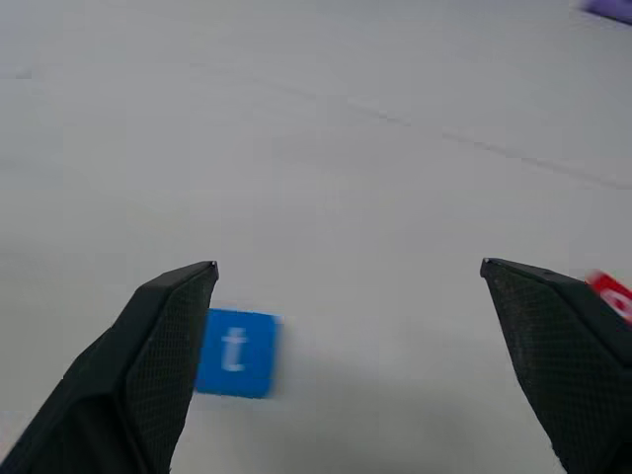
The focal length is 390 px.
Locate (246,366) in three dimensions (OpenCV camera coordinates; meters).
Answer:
(-0.022, 0.044, 0.131)

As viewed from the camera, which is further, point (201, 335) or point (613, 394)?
point (201, 335)

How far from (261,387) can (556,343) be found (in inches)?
3.47

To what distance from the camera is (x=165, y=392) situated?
2.73 inches

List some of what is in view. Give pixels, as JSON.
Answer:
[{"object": "red block", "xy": [612, 294]}]

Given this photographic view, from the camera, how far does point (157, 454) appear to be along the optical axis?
66 mm

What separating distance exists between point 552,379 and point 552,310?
0.51 inches

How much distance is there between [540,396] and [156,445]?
72mm

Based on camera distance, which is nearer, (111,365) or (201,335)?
(111,365)

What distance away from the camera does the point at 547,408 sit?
0.241 feet

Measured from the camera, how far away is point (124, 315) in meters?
0.069

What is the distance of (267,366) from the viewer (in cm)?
13.2

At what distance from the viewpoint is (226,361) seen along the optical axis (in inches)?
5.18

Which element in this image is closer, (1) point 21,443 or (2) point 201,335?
(1) point 21,443

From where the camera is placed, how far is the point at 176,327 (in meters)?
0.075

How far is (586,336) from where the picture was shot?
0.065 metres

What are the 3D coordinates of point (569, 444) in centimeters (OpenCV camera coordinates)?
(4.6, 3.7, 6.8)

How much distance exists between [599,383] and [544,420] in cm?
1.8
